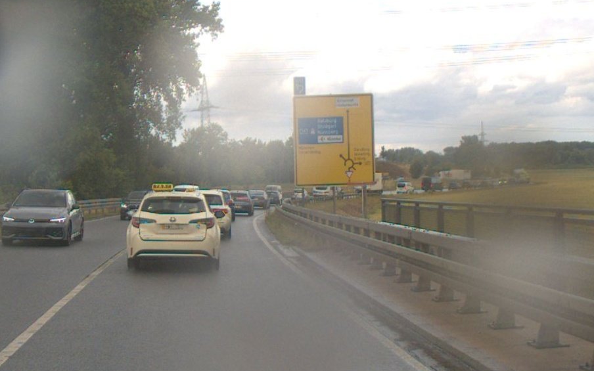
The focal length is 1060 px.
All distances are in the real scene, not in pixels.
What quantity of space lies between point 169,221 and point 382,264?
392cm

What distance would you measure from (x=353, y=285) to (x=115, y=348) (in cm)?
722

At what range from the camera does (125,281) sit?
1730 centimetres

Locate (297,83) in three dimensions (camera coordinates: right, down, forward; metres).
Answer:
(0.04, -5.04, 54.86)

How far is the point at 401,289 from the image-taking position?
51.4 feet

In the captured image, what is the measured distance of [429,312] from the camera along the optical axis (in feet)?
42.1

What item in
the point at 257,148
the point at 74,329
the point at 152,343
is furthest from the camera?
the point at 257,148

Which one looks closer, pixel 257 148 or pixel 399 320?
pixel 399 320

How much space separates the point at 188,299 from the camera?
15023 millimetres

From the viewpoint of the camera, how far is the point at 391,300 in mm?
14438

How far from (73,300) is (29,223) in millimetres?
13777

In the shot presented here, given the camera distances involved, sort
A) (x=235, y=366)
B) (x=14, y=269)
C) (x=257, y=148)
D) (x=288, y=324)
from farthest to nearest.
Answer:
(x=257, y=148), (x=14, y=269), (x=288, y=324), (x=235, y=366)

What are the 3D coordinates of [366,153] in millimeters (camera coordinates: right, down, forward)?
(3510, -1580, 54919)

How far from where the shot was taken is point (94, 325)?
11.9 meters

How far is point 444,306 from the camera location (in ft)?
44.1

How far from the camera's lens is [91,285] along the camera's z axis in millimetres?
16629

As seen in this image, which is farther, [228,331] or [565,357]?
[228,331]

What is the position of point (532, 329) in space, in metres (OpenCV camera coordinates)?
(2.39, 1.40, 11.15)

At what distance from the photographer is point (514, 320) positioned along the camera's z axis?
1142cm

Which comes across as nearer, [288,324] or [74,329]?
[74,329]

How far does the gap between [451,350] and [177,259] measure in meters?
10.1

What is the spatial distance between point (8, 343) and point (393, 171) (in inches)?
1771

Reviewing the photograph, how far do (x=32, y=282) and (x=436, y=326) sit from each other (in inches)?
308
